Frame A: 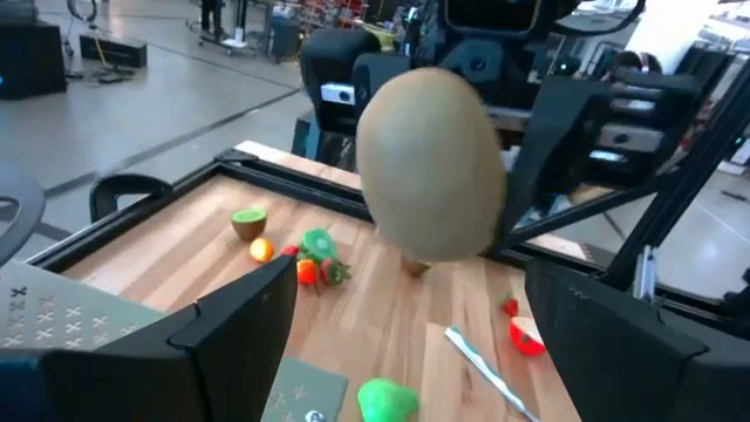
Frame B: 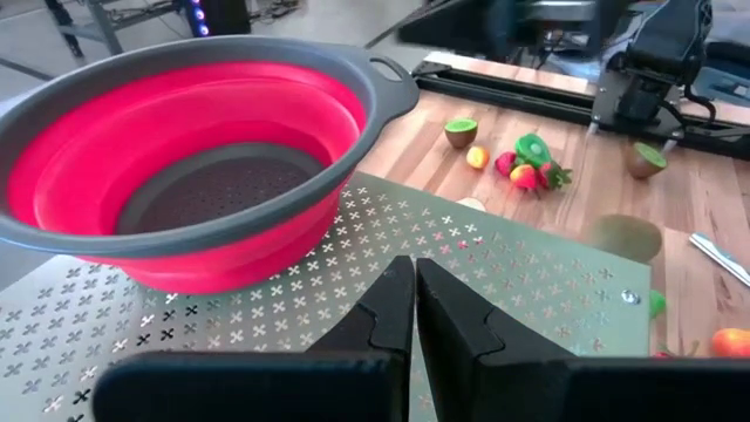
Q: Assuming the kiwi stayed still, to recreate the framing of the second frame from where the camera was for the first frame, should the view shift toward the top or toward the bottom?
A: Toward the bottom
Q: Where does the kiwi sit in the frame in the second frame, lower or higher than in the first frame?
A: Higher
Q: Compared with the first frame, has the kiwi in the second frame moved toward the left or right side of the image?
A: Right
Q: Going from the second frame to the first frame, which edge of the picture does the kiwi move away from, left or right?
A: Right
